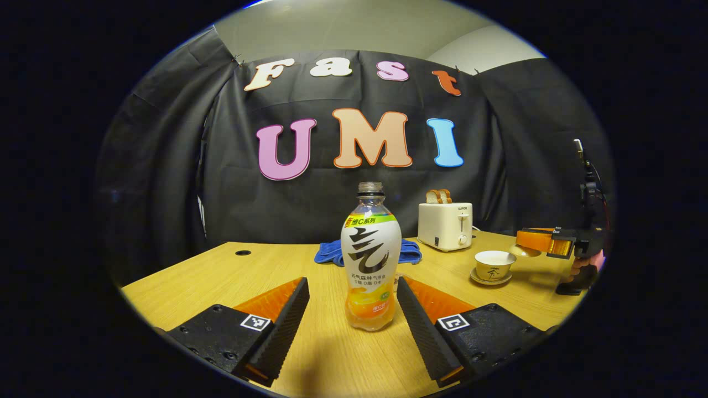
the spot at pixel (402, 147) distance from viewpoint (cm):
77.7
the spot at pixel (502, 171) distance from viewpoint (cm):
79.9
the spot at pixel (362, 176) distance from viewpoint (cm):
76.4
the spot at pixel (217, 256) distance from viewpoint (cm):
42.6
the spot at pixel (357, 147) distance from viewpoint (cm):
75.4
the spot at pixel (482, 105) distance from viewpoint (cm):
79.3
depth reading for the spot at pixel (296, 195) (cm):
74.3
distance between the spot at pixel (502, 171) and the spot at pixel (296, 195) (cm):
118.6
